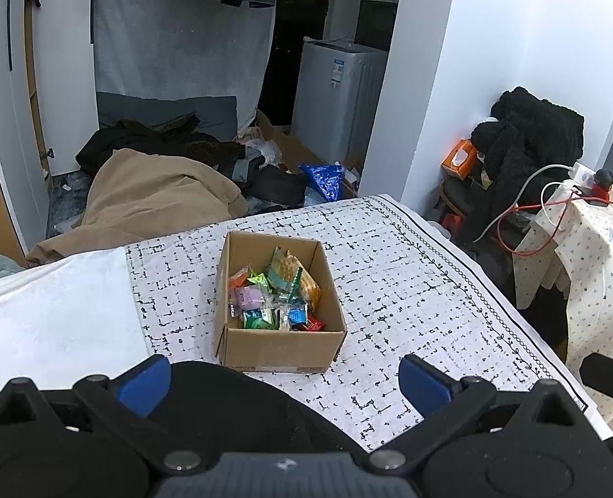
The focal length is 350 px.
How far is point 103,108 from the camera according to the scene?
5.131 feet

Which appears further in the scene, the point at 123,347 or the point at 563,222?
the point at 563,222

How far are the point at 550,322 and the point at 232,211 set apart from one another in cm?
115.6

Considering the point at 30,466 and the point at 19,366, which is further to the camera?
the point at 19,366

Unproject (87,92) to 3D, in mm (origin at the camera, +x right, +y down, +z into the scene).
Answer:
(-1111, -837, 1416)

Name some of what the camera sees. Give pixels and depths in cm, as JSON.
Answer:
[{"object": "patterned cloth", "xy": [406, 290], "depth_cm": 65.0}]

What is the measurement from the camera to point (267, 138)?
214.2cm

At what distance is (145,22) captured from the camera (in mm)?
1448

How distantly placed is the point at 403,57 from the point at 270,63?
4.027ft

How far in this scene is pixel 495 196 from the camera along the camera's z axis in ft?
3.220

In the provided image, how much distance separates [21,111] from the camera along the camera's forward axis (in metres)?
0.923

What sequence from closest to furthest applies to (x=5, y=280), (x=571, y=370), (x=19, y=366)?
(x=19, y=366)
(x=5, y=280)
(x=571, y=370)

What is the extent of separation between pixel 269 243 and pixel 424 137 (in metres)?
0.825

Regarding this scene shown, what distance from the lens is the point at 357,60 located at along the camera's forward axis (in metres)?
1.433

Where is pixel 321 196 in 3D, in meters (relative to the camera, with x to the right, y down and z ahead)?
(0.069, -0.233, 1.551)

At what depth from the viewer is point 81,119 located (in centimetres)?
147.8

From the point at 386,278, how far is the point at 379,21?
1646 mm

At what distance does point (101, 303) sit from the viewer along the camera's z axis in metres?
0.506
